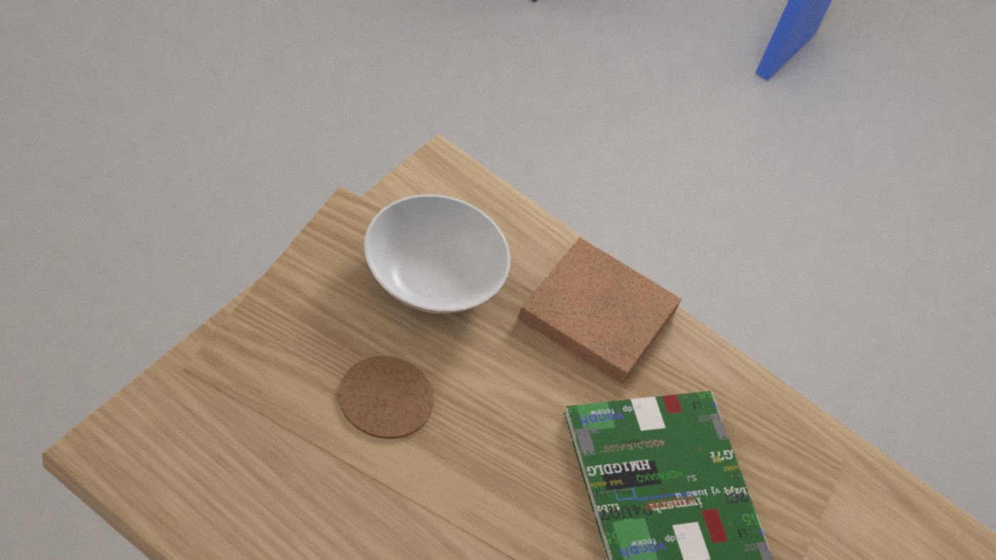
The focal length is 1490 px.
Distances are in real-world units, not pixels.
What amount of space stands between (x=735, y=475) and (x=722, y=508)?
1.70 inches

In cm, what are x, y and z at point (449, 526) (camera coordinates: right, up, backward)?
(-4.6, -23.5, -141.5)

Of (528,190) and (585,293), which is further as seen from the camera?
(528,190)

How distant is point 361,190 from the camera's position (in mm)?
2817

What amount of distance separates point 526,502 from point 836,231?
1701 millimetres

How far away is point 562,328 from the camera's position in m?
1.554

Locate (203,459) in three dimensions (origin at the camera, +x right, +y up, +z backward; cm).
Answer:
(-27.9, -17.0, -140.9)

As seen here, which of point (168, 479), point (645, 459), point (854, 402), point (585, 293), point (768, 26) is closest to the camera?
point (168, 479)

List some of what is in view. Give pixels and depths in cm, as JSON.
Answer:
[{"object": "bowl", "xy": [437, 253], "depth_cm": 160.6}]

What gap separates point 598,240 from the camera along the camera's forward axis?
9.359 feet

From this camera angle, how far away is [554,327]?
1.553 metres

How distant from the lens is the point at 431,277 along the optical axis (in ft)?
5.198

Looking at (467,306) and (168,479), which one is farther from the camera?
(467,306)

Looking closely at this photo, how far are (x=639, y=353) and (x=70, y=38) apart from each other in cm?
176.2

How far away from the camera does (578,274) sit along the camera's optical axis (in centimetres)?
160.2

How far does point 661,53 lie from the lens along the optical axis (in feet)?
10.516

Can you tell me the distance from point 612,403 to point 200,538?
0.434 m

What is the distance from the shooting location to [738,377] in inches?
62.49
